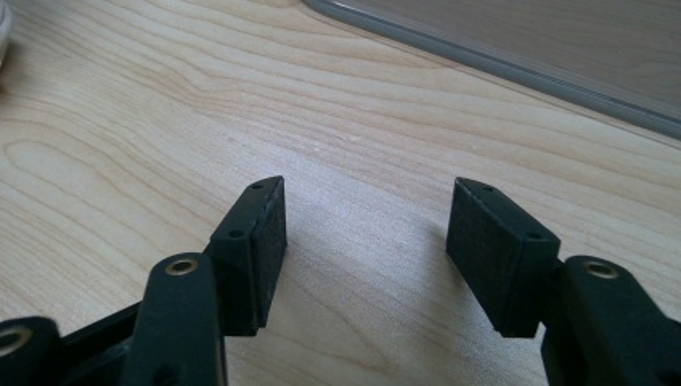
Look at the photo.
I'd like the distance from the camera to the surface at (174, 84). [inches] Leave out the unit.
5.6

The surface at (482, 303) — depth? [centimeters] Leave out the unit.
7.7

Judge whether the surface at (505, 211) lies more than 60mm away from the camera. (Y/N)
Y

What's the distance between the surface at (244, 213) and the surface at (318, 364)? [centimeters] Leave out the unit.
4.7

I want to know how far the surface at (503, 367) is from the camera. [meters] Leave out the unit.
0.091

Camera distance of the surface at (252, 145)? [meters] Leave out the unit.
0.127

